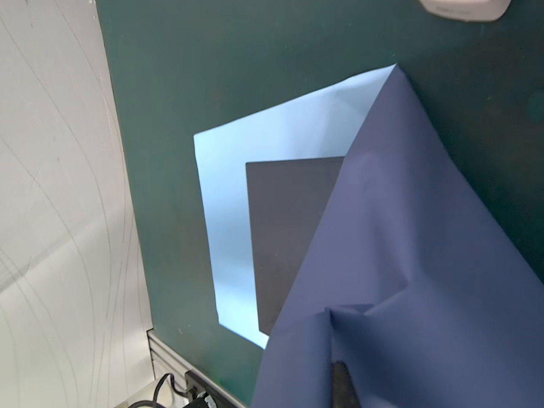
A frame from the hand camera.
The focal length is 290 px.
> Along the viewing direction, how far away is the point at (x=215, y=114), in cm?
Roughly 40.1 cm.
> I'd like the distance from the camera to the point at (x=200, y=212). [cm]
It's about 47.3 cm away.
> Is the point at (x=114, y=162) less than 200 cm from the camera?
Yes.
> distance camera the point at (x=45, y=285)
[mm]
Depth: 669 mm.
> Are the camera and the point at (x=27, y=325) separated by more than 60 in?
No.
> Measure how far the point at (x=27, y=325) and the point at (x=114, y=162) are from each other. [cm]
Estimated: 34.0 cm.
